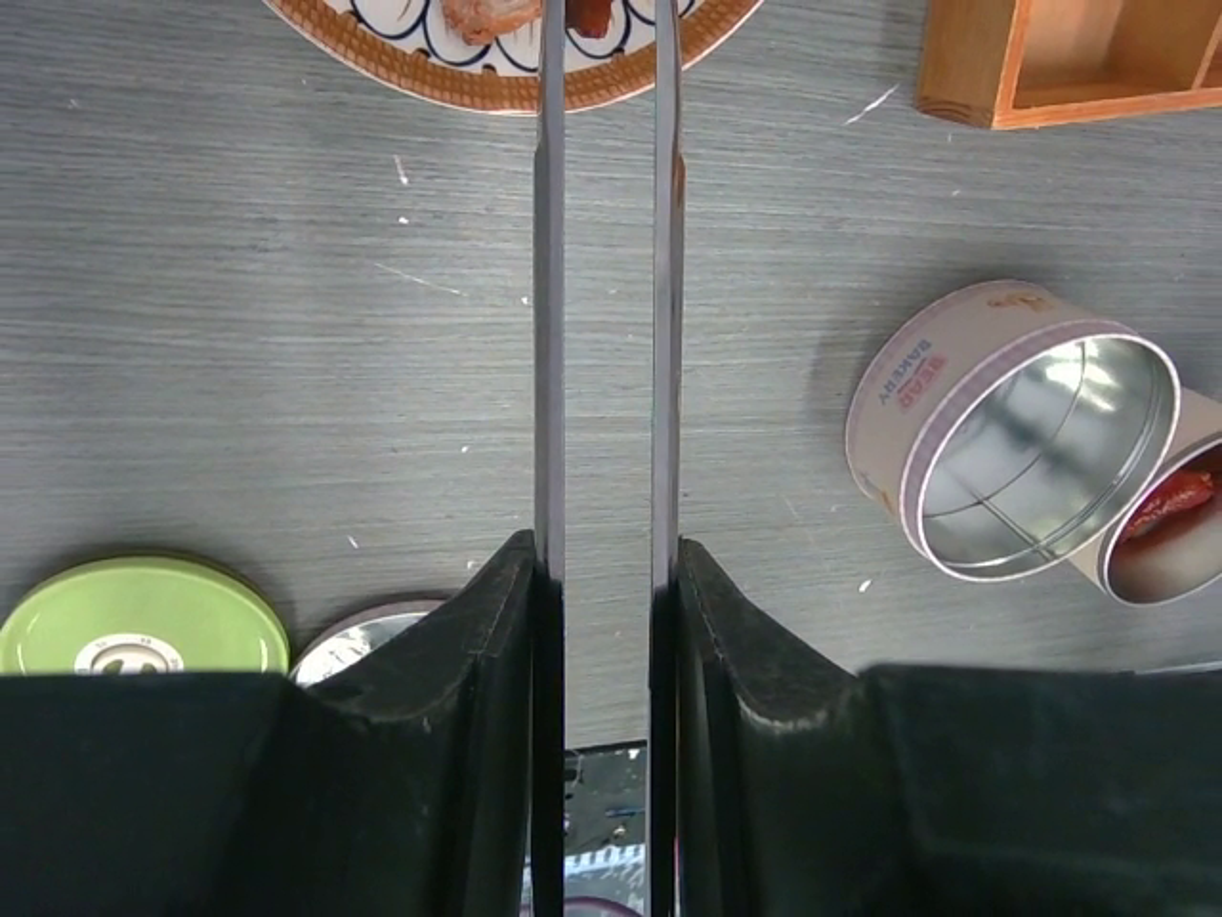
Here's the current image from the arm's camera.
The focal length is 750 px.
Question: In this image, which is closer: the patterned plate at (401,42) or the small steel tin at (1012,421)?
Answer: patterned plate

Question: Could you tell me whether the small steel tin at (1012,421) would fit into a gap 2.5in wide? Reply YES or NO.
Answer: NO

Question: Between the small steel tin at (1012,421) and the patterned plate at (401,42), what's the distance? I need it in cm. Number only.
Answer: 35.7

